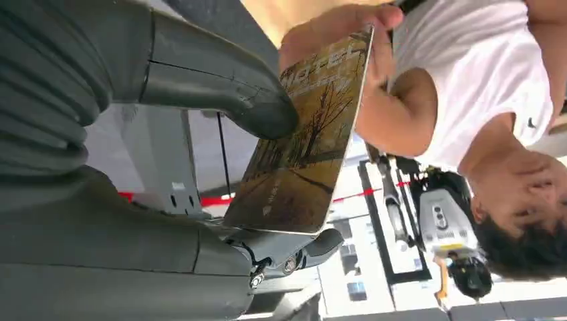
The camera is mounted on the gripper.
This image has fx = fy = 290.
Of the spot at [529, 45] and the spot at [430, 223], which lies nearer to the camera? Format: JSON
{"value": "spot at [529, 45]"}
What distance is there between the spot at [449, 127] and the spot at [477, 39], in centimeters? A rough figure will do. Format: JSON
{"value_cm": 19}
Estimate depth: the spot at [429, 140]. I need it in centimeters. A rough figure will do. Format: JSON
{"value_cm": 64}
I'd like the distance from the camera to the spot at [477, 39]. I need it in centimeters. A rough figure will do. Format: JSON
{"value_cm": 62}
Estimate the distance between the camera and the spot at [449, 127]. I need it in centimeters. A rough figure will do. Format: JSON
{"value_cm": 63}
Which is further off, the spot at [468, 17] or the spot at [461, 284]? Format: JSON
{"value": "spot at [461, 284]"}
